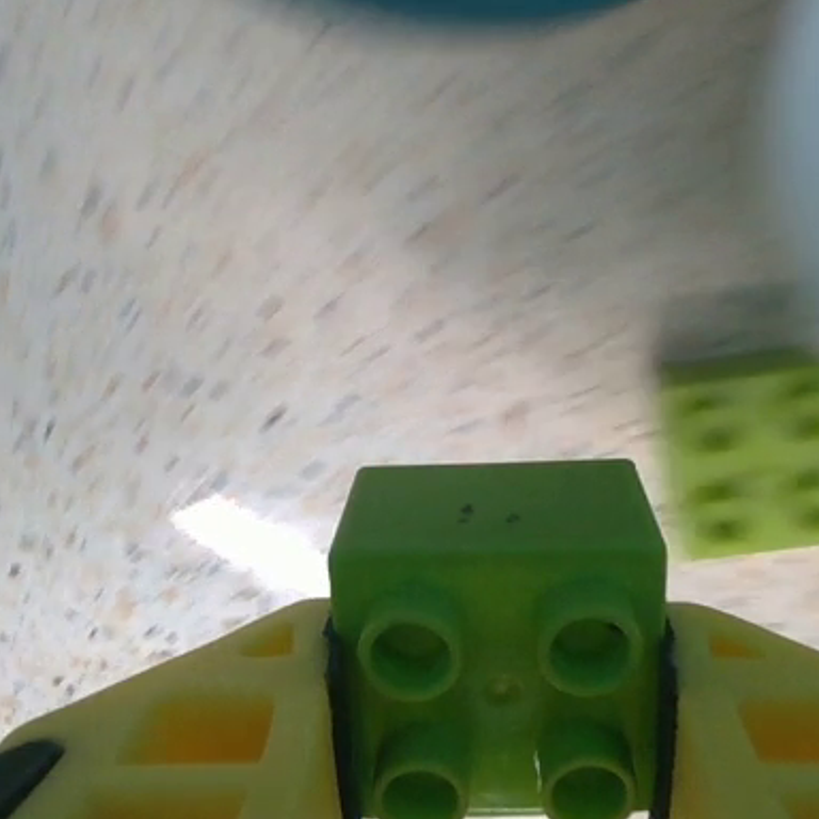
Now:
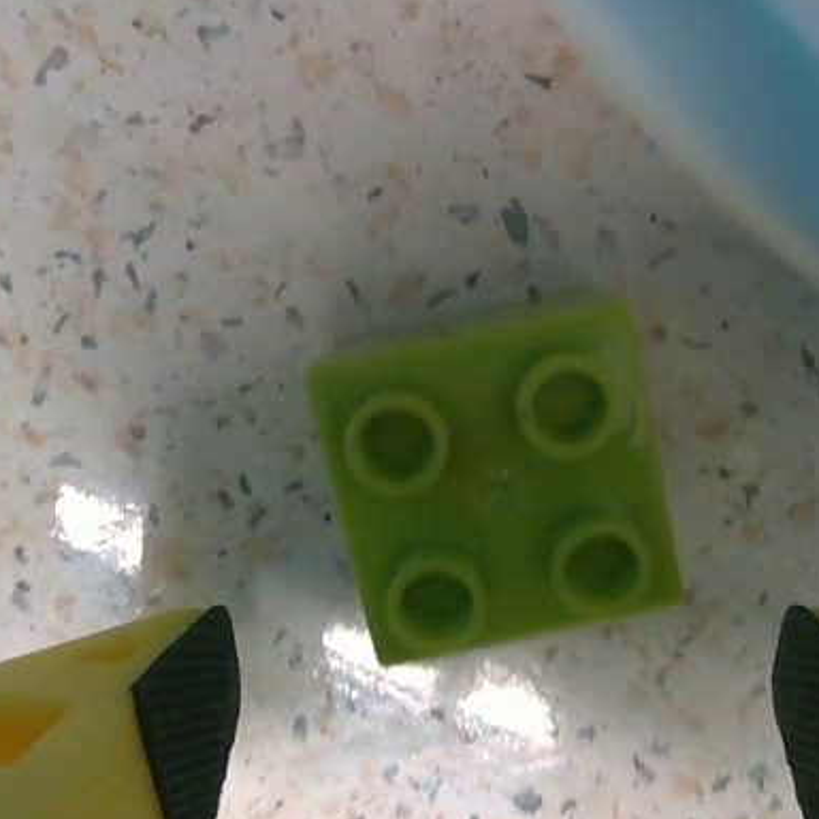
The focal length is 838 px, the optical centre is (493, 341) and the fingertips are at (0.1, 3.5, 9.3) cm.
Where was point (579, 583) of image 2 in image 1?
[804, 521]
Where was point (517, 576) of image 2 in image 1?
[770, 515]
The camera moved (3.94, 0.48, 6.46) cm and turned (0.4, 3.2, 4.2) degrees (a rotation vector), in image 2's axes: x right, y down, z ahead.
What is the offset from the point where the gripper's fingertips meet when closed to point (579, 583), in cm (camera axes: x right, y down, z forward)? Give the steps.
In image 1: (804, 521)
Lens distortion: small
Corrected for the turn = (804, 521) rotated by (-0.4, -3.2, -4.2) degrees = (764, 502)
Shift in x = 764 - 579 = 185 px
Pixels from centre = 764 - 493 = 271 px
Depth = (focal length · move right - pixels from centre · move ahead) / shift = (838 · 3.94 - 271 · 6.46) / 185 = (3301.72 - 1750.66) / 185 = 1551.06 / 185 = 8.4 cm
Right of the camera = (x - centre x) · depth / focal length = (579 - 493) · 8.4 / 838 = 0.9 cm
Down from the camera = (y - centre y) · depth / focal length = (583 - 341) · 8.4 / 838 = 2.4 cm
From the fingertips = (right, down, depth) - fingertips = (0.9, 2.4, 8.4) - (0.1, 3.5, 9.3) = (0.8, -1.1, -0.9) cm
Would the fingertips close on that exact spot? maybe
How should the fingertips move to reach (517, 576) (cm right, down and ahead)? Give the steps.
In image 1: (770, 515)
Lens distortion: small
Corrected for the turn = (770, 515) rotated by (-0.4, -3.2, -4.2) degrees = (731, 499)
Shift in x = 731 - 517 = 214 px
Pixels from centre = 731 - 493 = 238 px
Depth = (focal length · move right - pixels from centre · move ahead) / shift = (838 · 3.94 - 238 · 6.46) / 214 = (3301.72 - 1537.48) / 214 = 1764.24 / 214 = 8.2 cm
Right of the camera = (x - centre x) · depth / focal length = (517 - 493) · 8.2 / 838 = 0.2 cm
Down from the camera = (y - centre y) · depth / focal length = (576 - 341) · 8.2 / 838 = 2.3 cm
From the fingertips = (right, down, depth) - fingertips = (0.2, 2.3, 8.2) - (0.1, 3.5, 9.3) = (0.1, -1.2, -1.1) cm
Would the fingertips close on that exact spot? maybe
